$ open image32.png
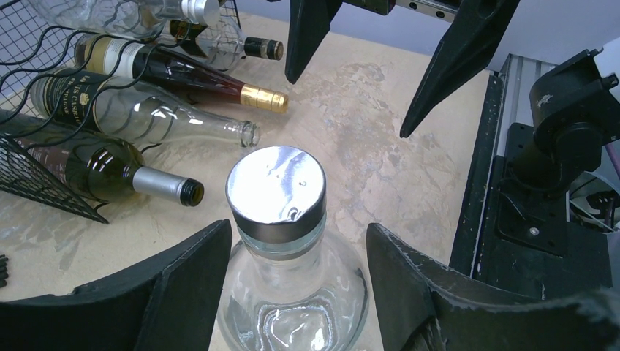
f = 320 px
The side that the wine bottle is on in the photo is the left.
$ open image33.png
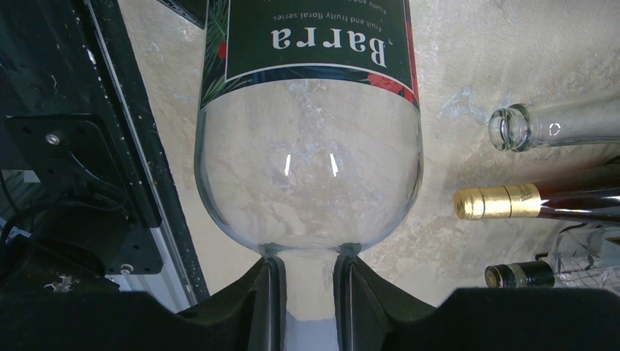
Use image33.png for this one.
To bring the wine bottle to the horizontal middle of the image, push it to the left.
